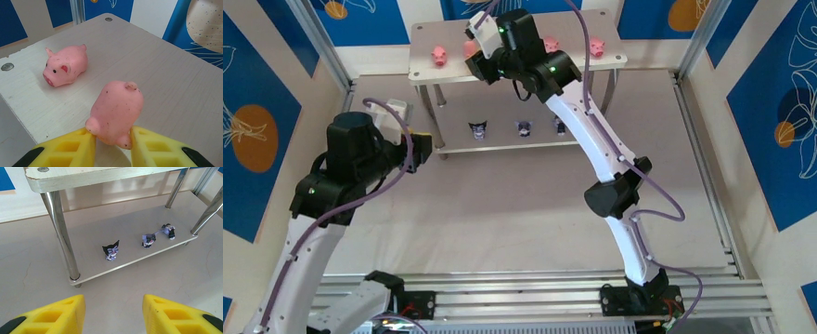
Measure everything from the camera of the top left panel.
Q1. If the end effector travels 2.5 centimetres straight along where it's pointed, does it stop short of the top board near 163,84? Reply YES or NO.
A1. YES

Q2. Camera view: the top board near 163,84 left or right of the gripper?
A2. right

